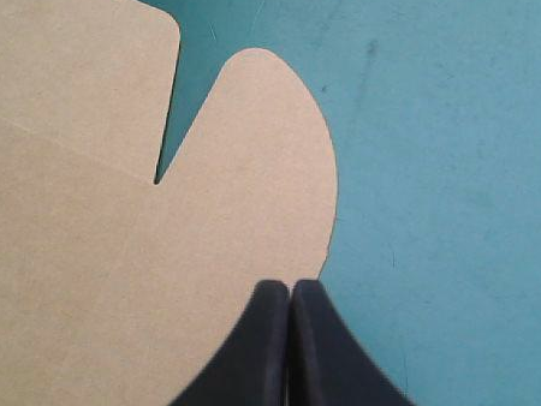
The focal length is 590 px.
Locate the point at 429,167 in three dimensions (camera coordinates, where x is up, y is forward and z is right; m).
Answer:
(0.019, 0.315, 0.085)

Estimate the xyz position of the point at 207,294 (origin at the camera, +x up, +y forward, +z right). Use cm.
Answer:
(-4.7, 30.8, -3.2)

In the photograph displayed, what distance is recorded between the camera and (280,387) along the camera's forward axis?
85mm

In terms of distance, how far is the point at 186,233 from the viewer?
12.42 inches

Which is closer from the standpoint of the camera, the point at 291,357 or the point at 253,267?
the point at 291,357

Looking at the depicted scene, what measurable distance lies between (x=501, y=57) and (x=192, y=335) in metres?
0.224

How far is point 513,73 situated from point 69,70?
251 mm

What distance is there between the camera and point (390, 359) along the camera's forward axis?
29.6 centimetres

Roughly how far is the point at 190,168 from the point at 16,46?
13.0 centimetres

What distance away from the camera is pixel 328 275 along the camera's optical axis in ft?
1.005

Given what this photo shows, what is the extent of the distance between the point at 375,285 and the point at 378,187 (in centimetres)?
5.1

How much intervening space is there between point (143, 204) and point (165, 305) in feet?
0.180

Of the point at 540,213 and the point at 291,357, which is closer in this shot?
the point at 291,357

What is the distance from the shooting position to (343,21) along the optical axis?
33.8 centimetres

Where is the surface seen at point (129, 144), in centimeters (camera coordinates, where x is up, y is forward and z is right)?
(3.2, 32.9, -7.8)

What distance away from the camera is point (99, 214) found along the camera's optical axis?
32.1 cm

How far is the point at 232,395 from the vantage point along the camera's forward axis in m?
0.079

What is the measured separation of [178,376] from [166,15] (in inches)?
7.94

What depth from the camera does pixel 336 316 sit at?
0.101 meters

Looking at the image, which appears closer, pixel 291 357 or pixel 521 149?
pixel 291 357

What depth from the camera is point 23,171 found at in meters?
0.329
